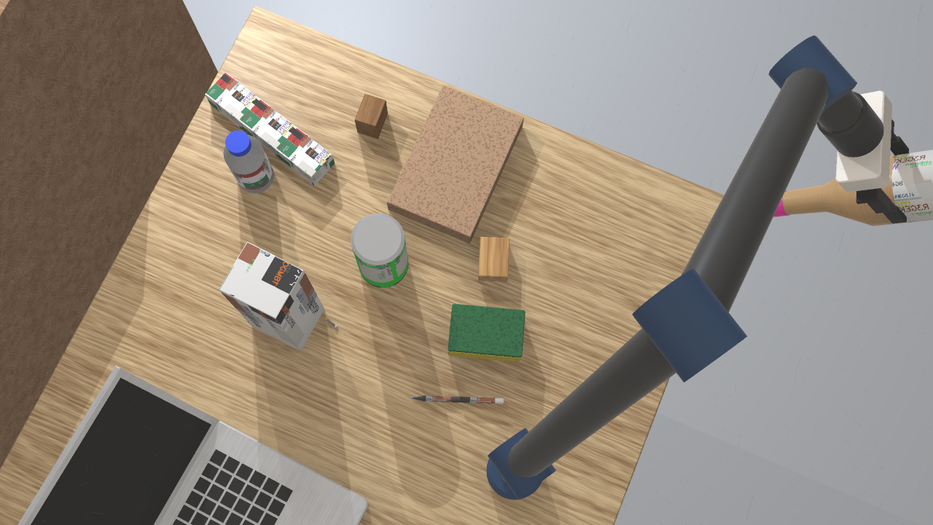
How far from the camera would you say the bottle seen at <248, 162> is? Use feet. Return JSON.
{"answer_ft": 4.2}
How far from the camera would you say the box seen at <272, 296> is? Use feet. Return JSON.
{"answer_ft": 3.7}
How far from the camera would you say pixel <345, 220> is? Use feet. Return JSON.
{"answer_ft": 4.4}
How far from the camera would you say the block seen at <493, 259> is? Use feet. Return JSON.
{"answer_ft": 4.3}
